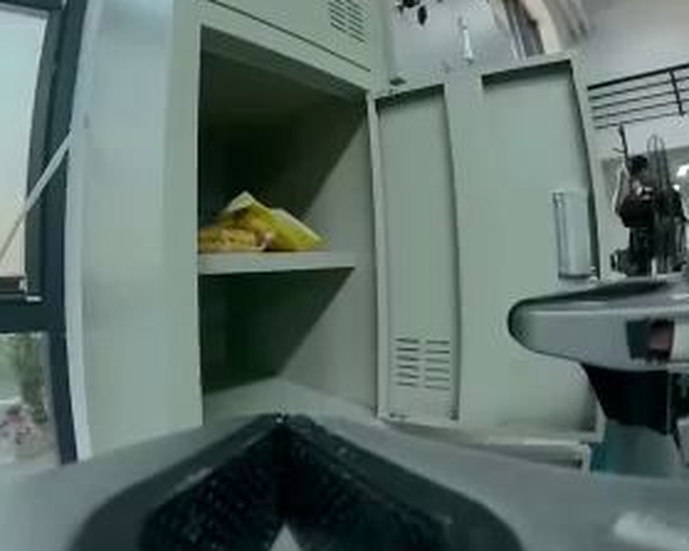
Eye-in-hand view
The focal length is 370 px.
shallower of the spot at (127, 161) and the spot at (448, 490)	the spot at (448, 490)
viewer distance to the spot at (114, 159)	36.7 centimetres
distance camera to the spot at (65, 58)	67.9 centimetres
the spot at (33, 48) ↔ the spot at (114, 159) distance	74.5 centimetres
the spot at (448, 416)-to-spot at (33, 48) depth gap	20.3 centimetres
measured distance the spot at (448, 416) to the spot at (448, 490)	40.6 centimetres
